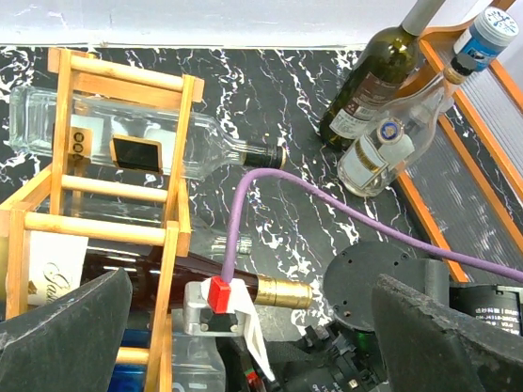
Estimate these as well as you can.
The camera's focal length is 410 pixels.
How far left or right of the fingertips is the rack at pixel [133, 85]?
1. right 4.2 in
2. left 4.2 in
2.

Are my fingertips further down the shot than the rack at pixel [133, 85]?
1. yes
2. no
1.

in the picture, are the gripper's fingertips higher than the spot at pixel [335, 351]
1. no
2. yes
2.

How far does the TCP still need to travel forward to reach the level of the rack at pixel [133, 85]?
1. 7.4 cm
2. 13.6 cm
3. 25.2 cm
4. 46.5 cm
3.

